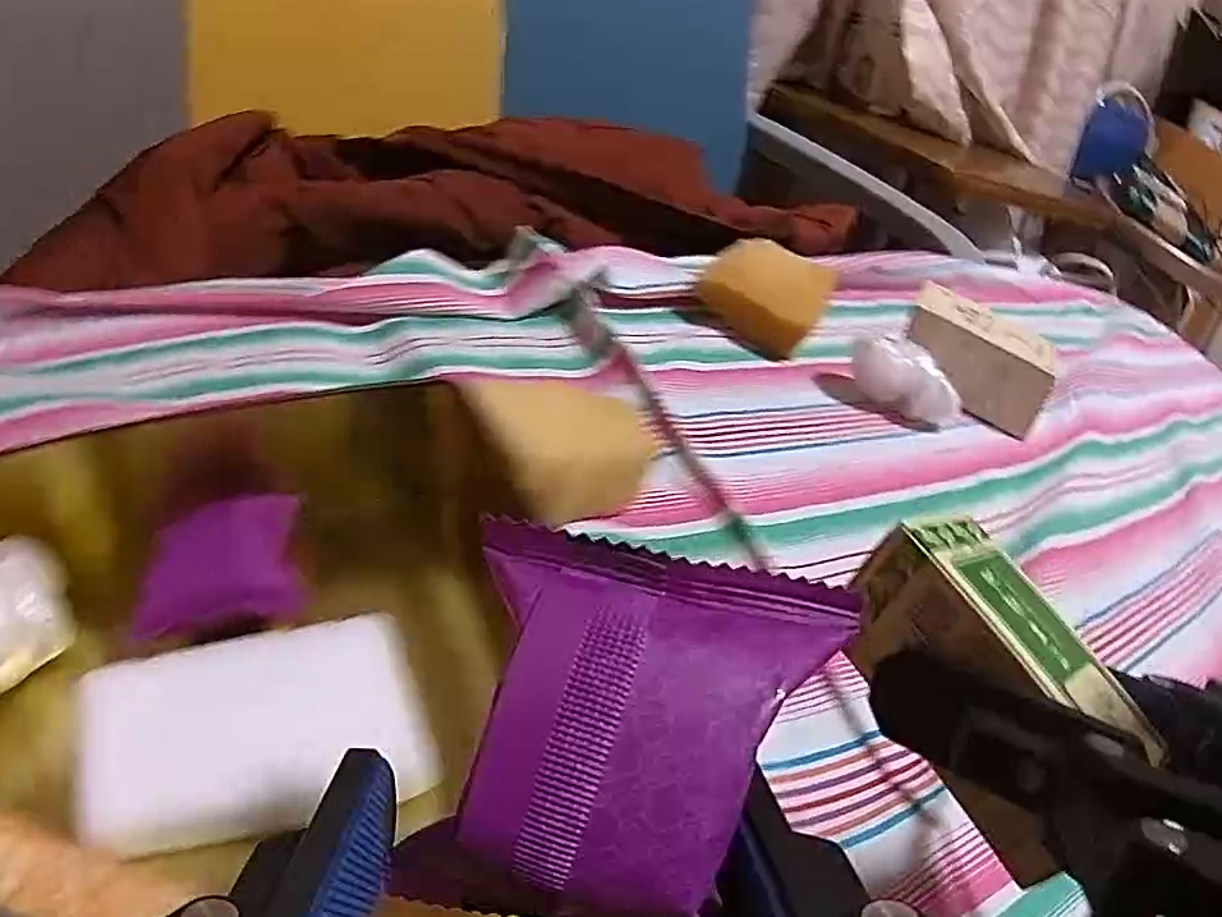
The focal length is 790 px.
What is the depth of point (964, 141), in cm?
108.1
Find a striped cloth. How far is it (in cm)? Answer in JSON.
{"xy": [1156, 503], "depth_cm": 38.1}
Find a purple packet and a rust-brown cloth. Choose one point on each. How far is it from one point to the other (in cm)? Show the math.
Purple packet: pixel (644, 682), depth ≈ 10.0 cm
Rust-brown cloth: pixel (233, 197), depth ≈ 48.8 cm
Gap across the image ≈ 36.1 cm
Depth gap = 48.8 - 10.0 = 38.8 cm
Total distance = √(gap across the image² + depth gap²) = √(36.1² + 38.8²) = 53.0 cm
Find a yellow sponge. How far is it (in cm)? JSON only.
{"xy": [772, 296], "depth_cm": 40.9}
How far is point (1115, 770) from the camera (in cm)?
8.6
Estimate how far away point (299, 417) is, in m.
0.25
